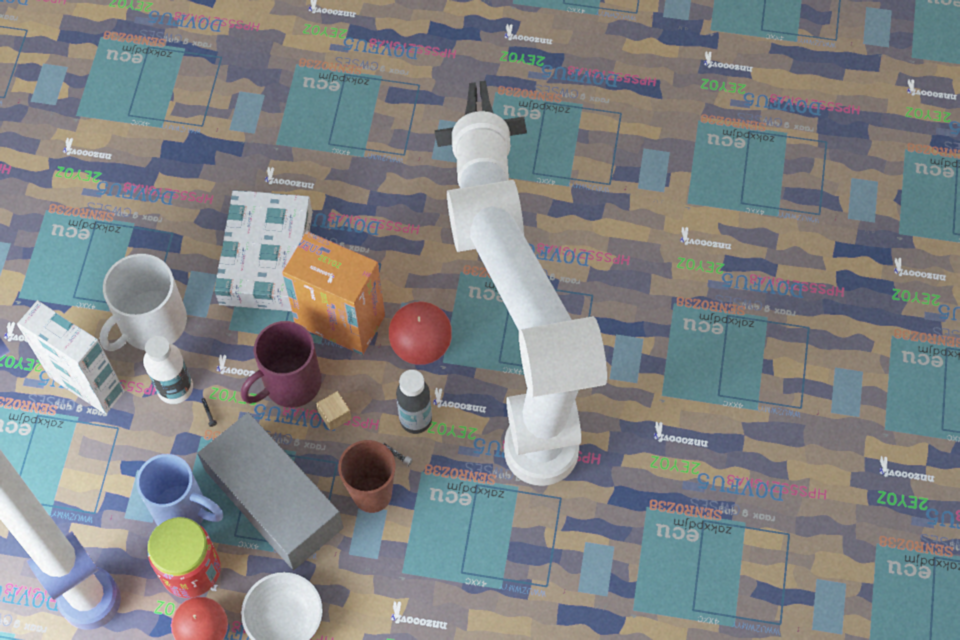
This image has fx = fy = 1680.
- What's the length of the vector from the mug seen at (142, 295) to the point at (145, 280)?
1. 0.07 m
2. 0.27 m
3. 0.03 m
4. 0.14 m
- 3
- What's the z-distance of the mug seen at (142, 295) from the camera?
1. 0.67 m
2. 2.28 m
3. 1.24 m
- 2
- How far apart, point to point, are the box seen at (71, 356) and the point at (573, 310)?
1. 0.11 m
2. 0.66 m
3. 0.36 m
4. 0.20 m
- 2
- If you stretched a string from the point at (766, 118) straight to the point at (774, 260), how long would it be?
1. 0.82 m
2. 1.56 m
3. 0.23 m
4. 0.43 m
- 3
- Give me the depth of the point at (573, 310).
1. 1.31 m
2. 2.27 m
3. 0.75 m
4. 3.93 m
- 2
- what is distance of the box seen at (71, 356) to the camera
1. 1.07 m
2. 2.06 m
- 2
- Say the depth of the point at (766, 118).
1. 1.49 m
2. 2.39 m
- 2
